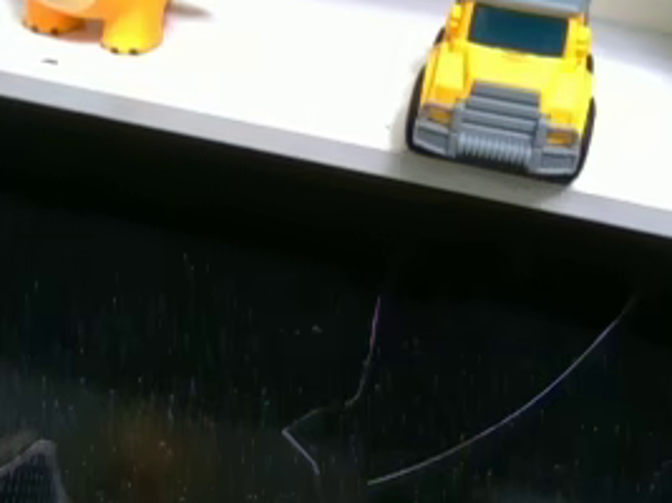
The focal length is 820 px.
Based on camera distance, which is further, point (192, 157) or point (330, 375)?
point (192, 157)

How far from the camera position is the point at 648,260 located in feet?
1.381

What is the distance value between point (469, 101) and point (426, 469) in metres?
0.134

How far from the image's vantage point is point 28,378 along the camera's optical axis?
0.325 metres

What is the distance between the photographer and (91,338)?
346 mm

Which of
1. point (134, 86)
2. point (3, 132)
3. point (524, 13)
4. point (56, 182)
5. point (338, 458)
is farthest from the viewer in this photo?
point (3, 132)

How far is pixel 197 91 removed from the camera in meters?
0.330

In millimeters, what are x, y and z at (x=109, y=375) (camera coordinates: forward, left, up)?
(328, 88, -49)

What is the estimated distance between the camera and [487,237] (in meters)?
0.426

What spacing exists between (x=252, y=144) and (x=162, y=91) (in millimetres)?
43

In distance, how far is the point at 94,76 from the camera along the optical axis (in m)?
0.333

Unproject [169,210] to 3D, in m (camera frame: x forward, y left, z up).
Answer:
(0.429, 0.084, 0.022)

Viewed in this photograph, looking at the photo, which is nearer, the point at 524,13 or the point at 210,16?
the point at 524,13

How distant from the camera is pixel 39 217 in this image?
0.415 metres

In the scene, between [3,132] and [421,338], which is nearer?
[421,338]

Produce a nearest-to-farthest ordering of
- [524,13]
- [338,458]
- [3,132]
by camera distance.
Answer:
[524,13]
[338,458]
[3,132]

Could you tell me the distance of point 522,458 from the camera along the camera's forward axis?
0.304 metres

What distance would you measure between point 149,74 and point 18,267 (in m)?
0.112

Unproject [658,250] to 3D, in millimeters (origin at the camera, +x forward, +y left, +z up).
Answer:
(429, -175, 1)

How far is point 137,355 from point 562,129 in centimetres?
19.1

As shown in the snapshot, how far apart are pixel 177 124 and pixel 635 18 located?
0.871 ft

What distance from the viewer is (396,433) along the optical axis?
312mm

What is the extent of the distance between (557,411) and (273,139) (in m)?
0.158
